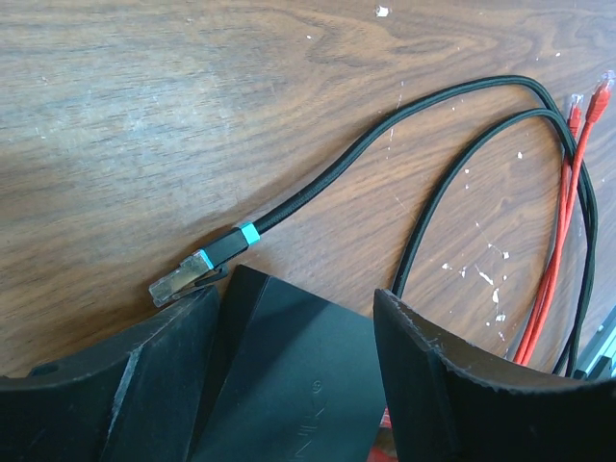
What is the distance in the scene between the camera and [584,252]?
0.44m

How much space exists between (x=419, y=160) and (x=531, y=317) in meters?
0.23

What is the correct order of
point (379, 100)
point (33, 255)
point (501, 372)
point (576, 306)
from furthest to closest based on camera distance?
point (576, 306)
point (379, 100)
point (33, 255)
point (501, 372)

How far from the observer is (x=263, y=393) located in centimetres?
14.1

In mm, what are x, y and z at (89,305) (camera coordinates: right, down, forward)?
(-75, 24, 125)

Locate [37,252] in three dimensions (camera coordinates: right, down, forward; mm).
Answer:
(-85, 6, 114)

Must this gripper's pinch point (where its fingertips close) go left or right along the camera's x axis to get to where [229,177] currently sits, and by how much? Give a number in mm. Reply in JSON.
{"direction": "left", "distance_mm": 26}

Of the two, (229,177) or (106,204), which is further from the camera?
(229,177)

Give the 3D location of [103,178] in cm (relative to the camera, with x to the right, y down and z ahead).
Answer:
(-7.0, -1.8, 12.3)

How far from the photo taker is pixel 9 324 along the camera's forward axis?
0.367 feet

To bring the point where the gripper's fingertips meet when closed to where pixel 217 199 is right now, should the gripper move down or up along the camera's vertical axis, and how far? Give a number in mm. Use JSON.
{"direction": "up", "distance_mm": 38}

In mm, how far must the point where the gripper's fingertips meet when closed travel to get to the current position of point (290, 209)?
39

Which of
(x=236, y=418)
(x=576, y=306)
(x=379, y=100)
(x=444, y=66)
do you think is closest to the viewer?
(x=236, y=418)

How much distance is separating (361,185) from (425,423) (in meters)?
0.13

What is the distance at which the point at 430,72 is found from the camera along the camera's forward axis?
0.22 m

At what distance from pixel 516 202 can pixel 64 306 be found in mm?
319

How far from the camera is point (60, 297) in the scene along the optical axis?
0.392 ft

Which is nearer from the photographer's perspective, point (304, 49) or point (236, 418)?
point (236, 418)

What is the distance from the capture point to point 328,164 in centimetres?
18.2

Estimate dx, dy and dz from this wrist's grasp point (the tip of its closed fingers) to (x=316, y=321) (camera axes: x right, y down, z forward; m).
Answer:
(0.009, 0.012, 0.006)

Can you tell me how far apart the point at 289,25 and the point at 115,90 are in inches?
3.09

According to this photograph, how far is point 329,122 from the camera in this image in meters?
0.18

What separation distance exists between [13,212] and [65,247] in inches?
0.67

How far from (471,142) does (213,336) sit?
0.21 m

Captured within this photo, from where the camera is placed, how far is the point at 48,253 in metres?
0.12

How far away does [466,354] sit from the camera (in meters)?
0.08
